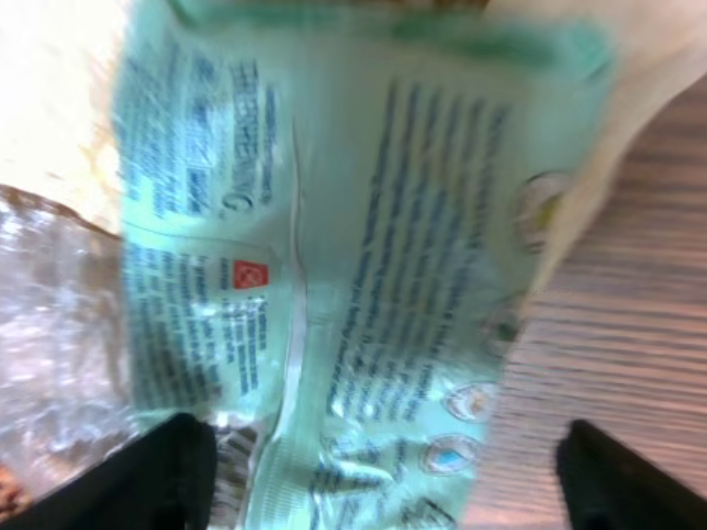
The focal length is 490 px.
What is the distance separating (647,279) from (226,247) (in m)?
0.10

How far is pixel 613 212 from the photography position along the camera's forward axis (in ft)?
0.35

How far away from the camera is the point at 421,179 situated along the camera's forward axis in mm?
77

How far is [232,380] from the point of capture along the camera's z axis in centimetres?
9.2

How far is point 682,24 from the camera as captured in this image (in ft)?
0.29

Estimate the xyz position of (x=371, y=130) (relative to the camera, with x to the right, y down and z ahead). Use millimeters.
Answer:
(3, -20, 74)

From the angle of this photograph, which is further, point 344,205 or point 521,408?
point 521,408

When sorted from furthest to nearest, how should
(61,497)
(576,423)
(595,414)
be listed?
(595,414) > (576,423) > (61,497)

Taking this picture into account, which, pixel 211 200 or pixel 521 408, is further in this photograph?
pixel 521 408

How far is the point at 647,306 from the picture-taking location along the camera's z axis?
0.11m

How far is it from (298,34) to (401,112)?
0.062 feet

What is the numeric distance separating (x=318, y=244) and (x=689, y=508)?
6.3 cm

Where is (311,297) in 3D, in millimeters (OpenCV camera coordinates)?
(-7, 6, 85)

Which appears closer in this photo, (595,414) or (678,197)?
(678,197)

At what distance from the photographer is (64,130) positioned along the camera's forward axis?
11.7 centimetres

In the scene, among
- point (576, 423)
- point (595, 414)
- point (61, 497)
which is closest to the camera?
point (61, 497)

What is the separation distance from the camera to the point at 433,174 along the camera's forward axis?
77 mm

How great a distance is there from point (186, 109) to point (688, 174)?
99 mm

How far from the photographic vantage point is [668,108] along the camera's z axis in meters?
0.10

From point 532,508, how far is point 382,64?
0.14 m

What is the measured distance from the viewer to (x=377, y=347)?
88mm

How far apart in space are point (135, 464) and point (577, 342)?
0.10 m

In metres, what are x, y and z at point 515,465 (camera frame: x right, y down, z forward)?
(0.049, 0.061, 0.145)
